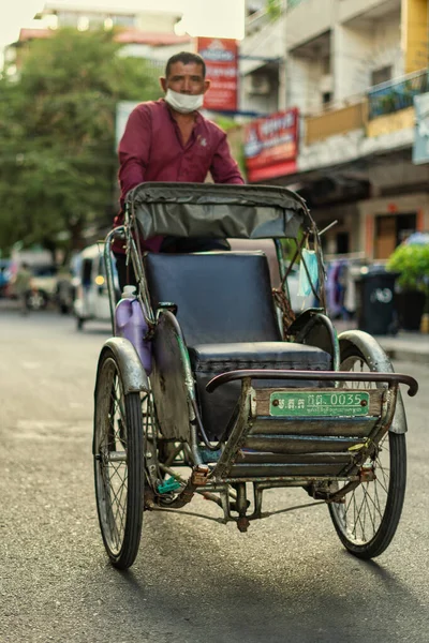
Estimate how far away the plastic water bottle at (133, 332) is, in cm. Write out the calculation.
Opposite edges: (122, 295), (148, 375)
True size ~ 36.1 cm
Apparent size = sqrt((148 - 122)**2 + (375 - 295)**2) = 84 px
Focal length ~ 1130 px
Distance from the camera = focal length * true size / apparent size = 1130 * 36.1 / 84 = 485.6 cm
